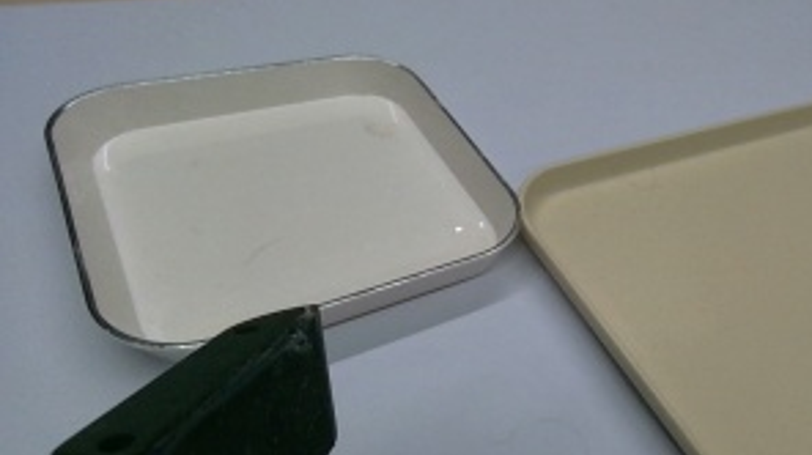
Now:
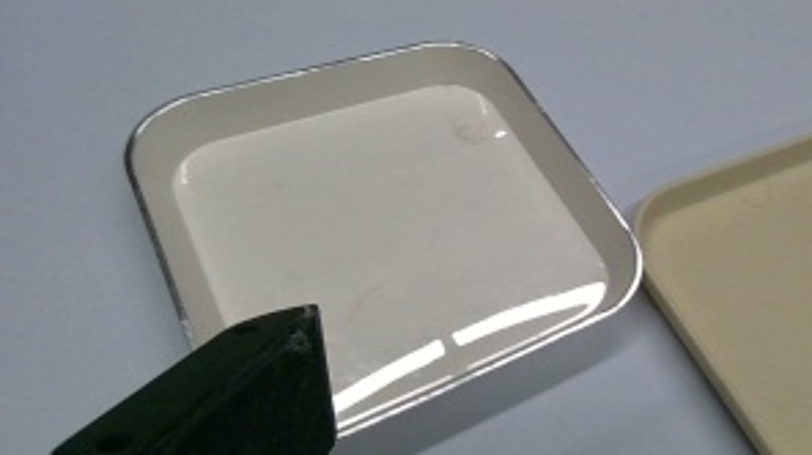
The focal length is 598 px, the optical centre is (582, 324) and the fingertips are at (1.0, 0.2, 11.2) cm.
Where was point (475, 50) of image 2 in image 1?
[390, 64]
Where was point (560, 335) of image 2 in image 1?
[434, 272]
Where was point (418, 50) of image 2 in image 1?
[337, 62]
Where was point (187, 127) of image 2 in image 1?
[113, 113]
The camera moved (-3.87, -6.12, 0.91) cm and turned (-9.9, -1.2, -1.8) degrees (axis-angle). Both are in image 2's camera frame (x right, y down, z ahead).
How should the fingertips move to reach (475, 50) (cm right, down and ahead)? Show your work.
In image 1: (390, 64)
Lens distortion: small
Without the rotation = (390, 64) rotated by (9.9, 1.2, 1.8) degrees = (396, -74)
Parallax in y = -74 - 50 = -124 px
Pixels from centre = -74 - 324 = -398 px
Depth = (focal length * move down - pixels from centre * move ahead) / parallax = (598 * (-6.12) - (-398) * 0.91) / (-124) = (-3659.76 - (-362.18)) / (-124) = -3297.58 / (-124) = 26.6 cm
Right of the camera = (x - centre x) * depth / focal length = (475 - 582) * 26.6 / 598 = -4.8 cm
Down from the camera = (y - centre y) * depth / focal length = (50 - 324) * 26.6 / 598 = -12.2 cm
From the fingertips = (right, down, depth) - fingertips = (-4.8, -12.2, 26.6) - (1.0, 0.2, 11.2) = (-5.8, -12.4, 15.4) cm
Between the fingers? no
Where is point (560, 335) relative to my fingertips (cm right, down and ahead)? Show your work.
In image 1: (434, 272)
Lens distortion: small
Without the rotation = (434, 272) rotated by (9.9, 1.2, 1.8) degrees = (446, 161)
Parallax in y = 161 - 335 = -174 px
Pixels from centre = 161 - 324 = -163 px
Depth = (focal length * move down - pixels from centre * move ahead) / parallax = (598 * (-6.12) - (-163) * 0.91) / (-174) = (-3659.76 - (-148.33)) / (-174) = -3511.43 / (-174) = 20.2 cm
Right of the camera = (x - centre x) * depth / focal length = (560 - 582) * 20.2 / 598 = -0.7 cm
Down from the camera = (y - centre y) * depth / focal length = (335 - 324) * 20.2 / 598 = 0.4 cm
From the fingertips = (right, down, depth) - fingertips = (-0.7, 0.4, 20.2) - (1.0, 0.2, 11.2) = (-1.7, 0.2, 9.0) cm
Between the fingers? no
